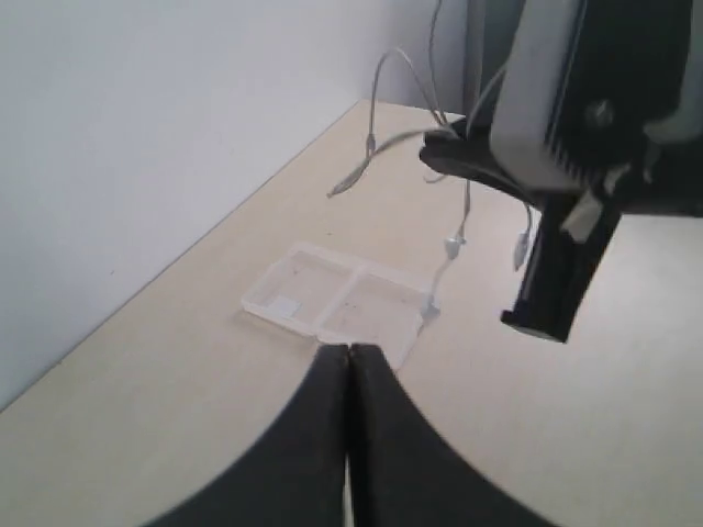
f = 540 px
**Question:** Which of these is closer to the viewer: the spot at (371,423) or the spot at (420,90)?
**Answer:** the spot at (371,423)

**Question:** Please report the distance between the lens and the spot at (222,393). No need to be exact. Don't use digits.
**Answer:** forty-nine centimetres

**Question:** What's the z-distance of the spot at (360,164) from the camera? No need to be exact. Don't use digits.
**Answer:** seventy-eight centimetres

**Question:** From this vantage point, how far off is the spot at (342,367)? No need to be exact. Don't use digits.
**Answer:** ten centimetres

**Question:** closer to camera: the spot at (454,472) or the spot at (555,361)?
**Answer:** the spot at (454,472)

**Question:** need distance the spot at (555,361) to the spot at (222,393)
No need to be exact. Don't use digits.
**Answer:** thirty centimetres

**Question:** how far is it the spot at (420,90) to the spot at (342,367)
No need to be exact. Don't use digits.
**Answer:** one hundred twelve centimetres

